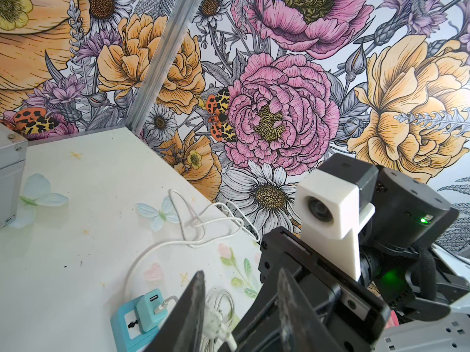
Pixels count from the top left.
Suppose I mirror this picture across its horizontal axis. Would the blue power strip at [130, 323] then appear on the left or right?
Answer:
left
Suppose the image were accidentally flipped top-to-bottom. On which side of centre would the blue adapter at [151, 307] then be, right or left?
Answer:
left
To blur out the blue adapter at [151, 307] for privacy, which half of the image can stay sharp, left or right?
Answer:
right
